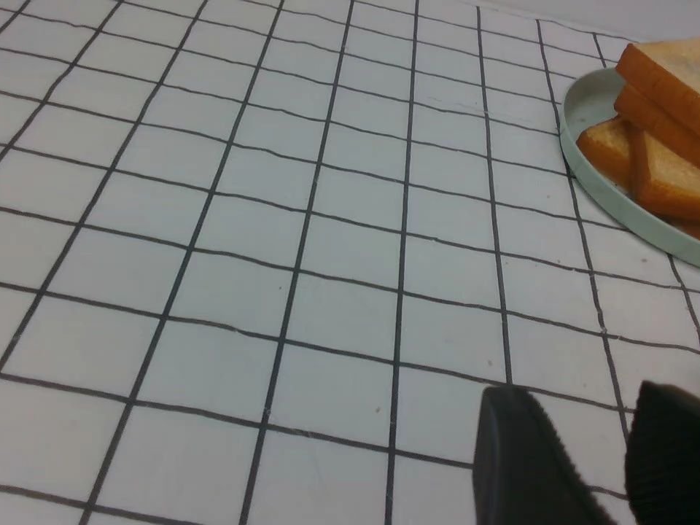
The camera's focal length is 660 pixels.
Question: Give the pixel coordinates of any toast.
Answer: <696, 109>

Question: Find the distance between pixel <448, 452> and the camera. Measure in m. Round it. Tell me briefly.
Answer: Pixel <448, 452> sits about 0.24 m away.

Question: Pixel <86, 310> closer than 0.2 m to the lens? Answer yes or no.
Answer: no

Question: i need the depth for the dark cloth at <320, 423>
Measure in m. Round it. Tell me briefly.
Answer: I don't see any dark cloth in this image.

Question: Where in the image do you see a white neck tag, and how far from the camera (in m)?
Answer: I can't answer that: there isn't a white neck tag in the photo.

